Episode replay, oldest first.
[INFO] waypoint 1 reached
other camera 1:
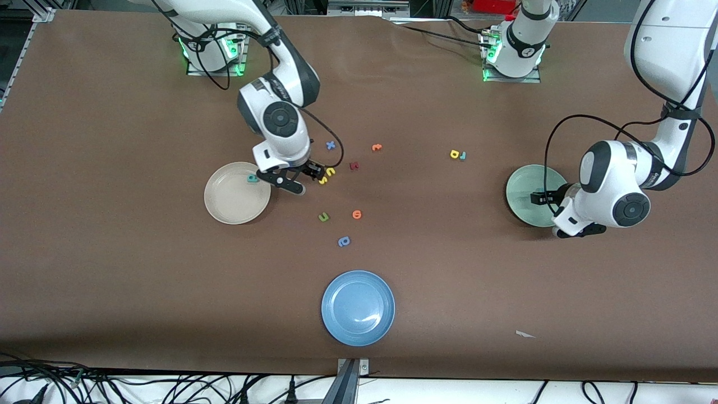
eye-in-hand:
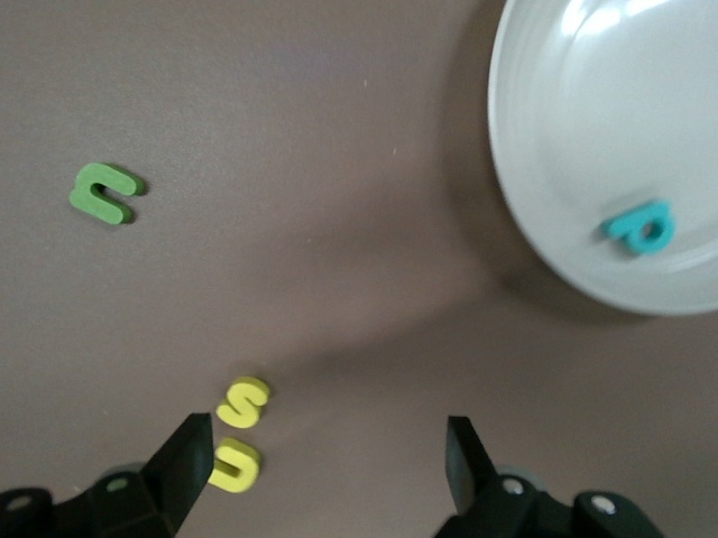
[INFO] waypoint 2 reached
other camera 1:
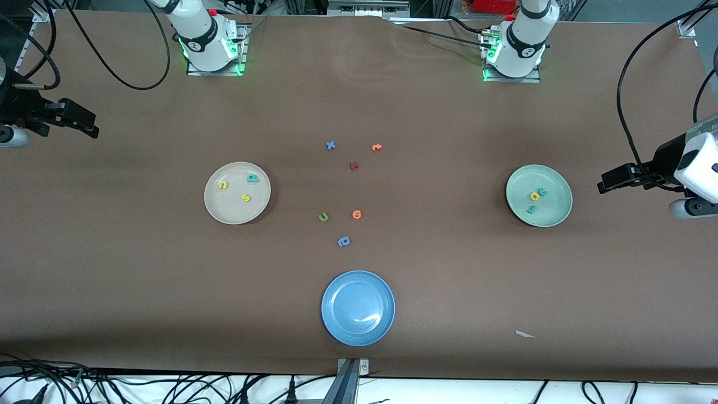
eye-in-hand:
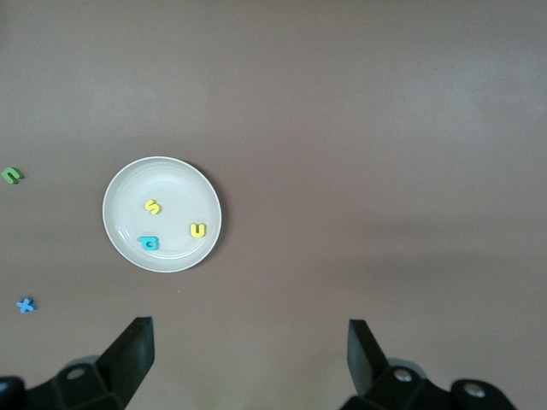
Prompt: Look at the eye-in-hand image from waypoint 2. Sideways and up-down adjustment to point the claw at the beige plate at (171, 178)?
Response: Left 16.1 centimeters, up 6.1 centimeters

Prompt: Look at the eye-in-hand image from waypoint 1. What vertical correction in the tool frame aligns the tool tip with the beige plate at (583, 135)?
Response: Up 11.9 centimeters

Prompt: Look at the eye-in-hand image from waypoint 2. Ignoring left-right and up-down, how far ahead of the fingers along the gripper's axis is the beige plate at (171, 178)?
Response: About 40.4 centimeters

